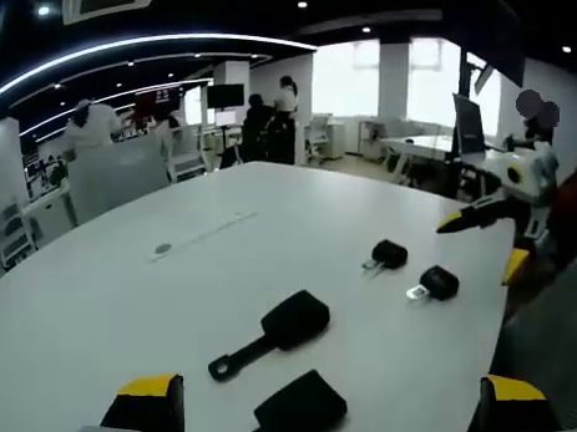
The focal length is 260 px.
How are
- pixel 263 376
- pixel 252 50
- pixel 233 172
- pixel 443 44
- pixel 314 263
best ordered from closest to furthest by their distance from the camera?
pixel 263 376
pixel 314 263
pixel 233 172
pixel 443 44
pixel 252 50

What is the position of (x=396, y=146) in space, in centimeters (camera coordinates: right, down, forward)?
(86.0, -59.0, 196.9)

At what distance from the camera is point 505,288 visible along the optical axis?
305 millimetres

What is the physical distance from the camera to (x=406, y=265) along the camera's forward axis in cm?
39.2

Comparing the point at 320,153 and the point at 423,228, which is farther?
the point at 320,153

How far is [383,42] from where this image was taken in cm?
407.8

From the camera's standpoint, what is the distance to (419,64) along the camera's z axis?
12.372 feet

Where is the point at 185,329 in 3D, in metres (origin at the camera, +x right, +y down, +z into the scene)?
(-0.141, 0.142, 0.305)

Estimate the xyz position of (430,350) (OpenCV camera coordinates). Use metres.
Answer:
(0.158, 0.151, 0.238)

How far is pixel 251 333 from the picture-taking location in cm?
29.6

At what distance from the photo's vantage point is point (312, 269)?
405 millimetres

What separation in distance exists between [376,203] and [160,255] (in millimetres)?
522

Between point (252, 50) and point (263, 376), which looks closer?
point (263, 376)

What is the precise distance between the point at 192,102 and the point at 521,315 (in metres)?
6.963

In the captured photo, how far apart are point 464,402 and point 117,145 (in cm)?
132.7

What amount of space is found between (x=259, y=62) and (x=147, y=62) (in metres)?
2.851

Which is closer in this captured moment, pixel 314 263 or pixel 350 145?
pixel 314 263

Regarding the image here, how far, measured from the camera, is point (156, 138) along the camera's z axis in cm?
107.9

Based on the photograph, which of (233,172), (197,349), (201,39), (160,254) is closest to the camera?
(197,349)

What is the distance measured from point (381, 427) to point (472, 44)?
1.086 m

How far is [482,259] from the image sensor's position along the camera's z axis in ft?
1.259

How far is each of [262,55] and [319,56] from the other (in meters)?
1.397

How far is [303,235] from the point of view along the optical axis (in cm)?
50.7
